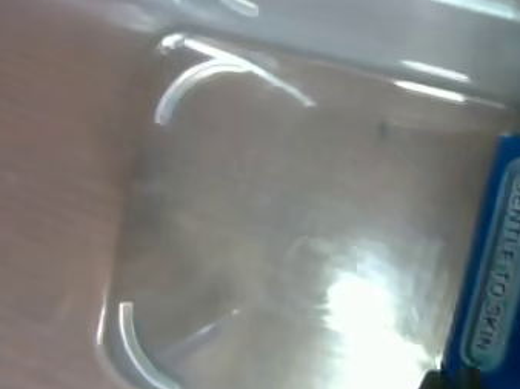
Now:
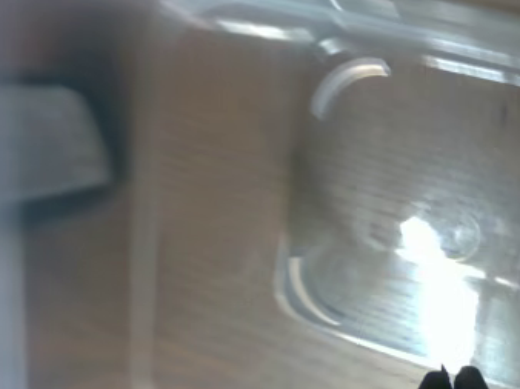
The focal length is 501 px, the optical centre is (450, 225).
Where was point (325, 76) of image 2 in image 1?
[171, 77]
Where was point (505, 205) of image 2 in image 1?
[385, 238]
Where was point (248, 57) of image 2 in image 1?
[79, 52]
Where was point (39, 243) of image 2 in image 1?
out of view
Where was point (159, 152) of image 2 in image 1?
out of view
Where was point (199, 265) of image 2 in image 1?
out of view
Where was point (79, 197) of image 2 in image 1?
out of view
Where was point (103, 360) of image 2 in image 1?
out of view
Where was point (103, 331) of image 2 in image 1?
out of view
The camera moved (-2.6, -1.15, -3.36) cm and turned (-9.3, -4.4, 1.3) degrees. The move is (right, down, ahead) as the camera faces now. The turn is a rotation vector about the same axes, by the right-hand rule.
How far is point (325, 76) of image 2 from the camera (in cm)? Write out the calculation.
Match in image 1: (171, 77)
Lens distortion: small
Without the rotation = (171, 77) rotated by (9.3, 4.4, -1.3) degrees = (200, -2)
Parallax in x = 200 − 325 = -125 px
Pixels from centre = 200 − 450 = -250 px
Depth = (focal length × move right − pixels from centre × move ahead) ÷ parallax = (501 × (-2.6) − (-250) × (-3.36)) ÷ (-125) = (-1302.6 − 840) ÷ (-125) = -2142.6 ÷ (-125) = 17.1 cm
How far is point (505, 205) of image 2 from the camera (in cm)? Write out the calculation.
Match in image 1: (385, 238)
Lens distortion: small
Without the rotation = (385, 238) rotated by (9.3, 4.4, -1.3) degrees = (423, 157)
Parallax in x = 423 − 505 = -82 px
Pixels from centre = 423 − 450 = -27 px
Depth = (focal length × move right − pixels from centre × move ahead) ÷ parallax = (501 × (-2.6) − (-27) × (-3.36)) ÷ (-82) = (-1302.6 − 90.72) ÷ (-82) = -1393.32 ÷ (-82) = 17.0 cm
